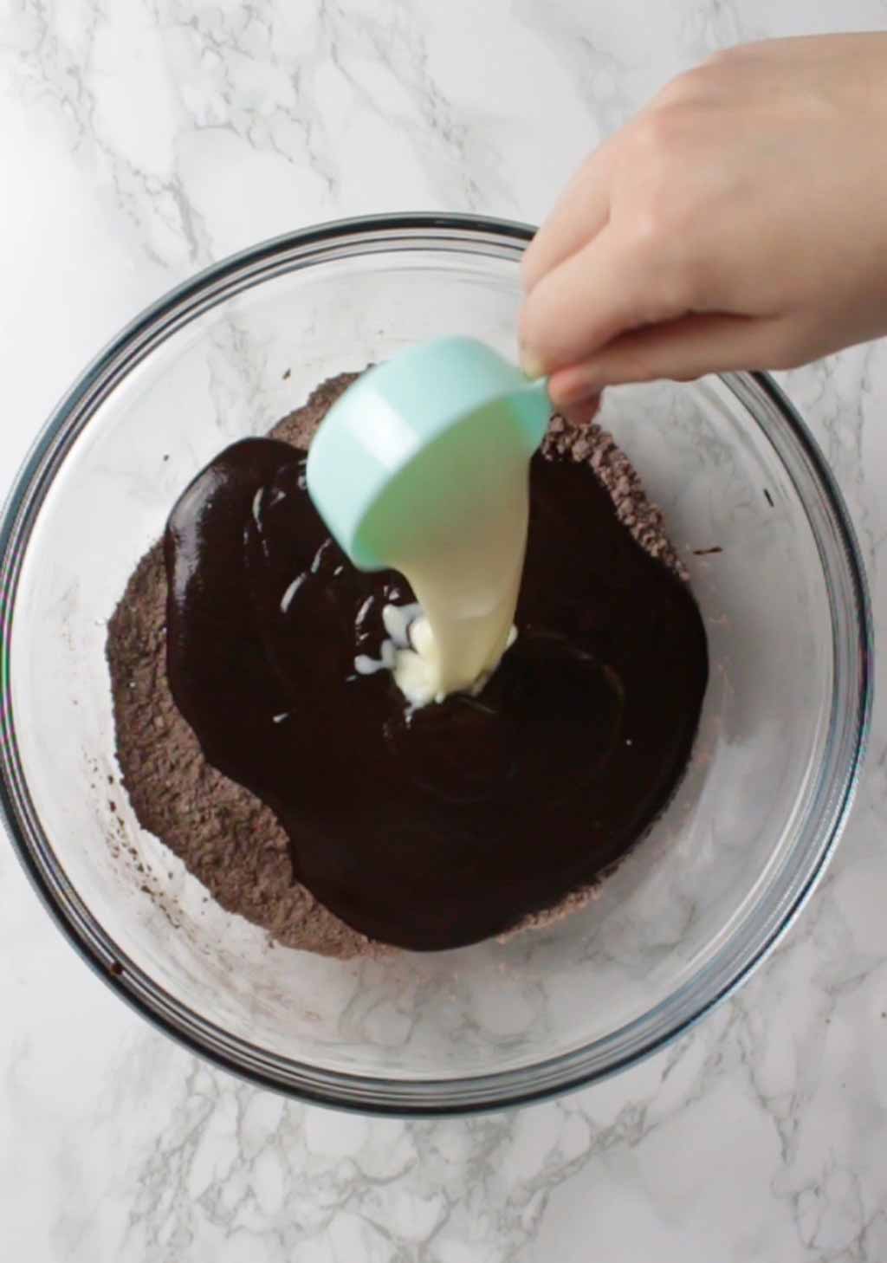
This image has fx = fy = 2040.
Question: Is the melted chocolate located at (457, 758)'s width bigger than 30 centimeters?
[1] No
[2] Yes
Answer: [1] No

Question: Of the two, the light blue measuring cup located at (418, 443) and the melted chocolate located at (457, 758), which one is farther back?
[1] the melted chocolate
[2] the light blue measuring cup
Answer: [1] the melted chocolate

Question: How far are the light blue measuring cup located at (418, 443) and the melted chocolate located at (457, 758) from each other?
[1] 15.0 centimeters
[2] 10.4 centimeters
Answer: [1] 15.0 centimeters

